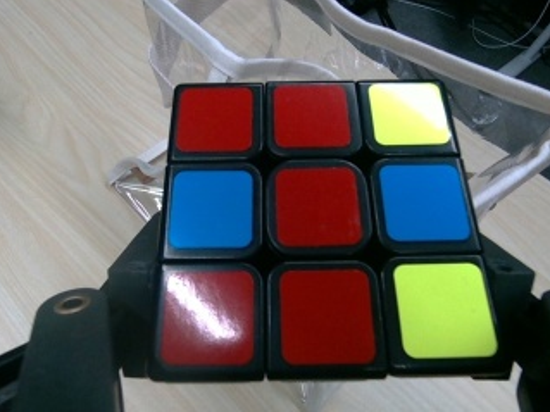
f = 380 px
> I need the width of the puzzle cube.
5.0 cm
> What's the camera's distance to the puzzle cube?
5.9 cm
